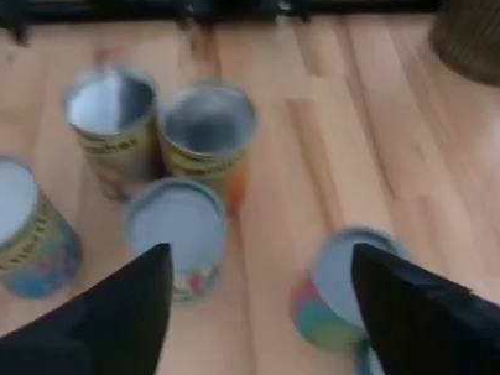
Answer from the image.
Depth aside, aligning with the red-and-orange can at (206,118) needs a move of 2.7 centimeters to the left and 0.5 centimeters up.
